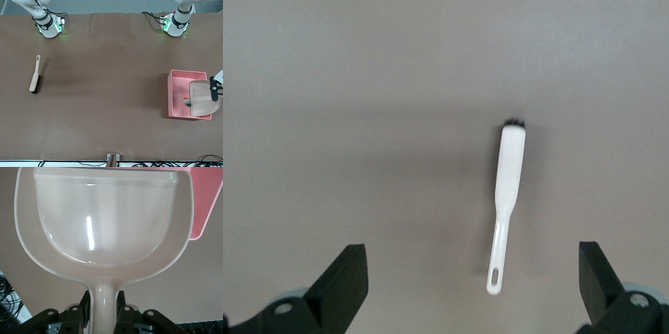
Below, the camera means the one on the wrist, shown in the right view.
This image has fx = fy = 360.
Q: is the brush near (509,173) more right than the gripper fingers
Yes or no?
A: Yes.
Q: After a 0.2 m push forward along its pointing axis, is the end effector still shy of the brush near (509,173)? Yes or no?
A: Yes.
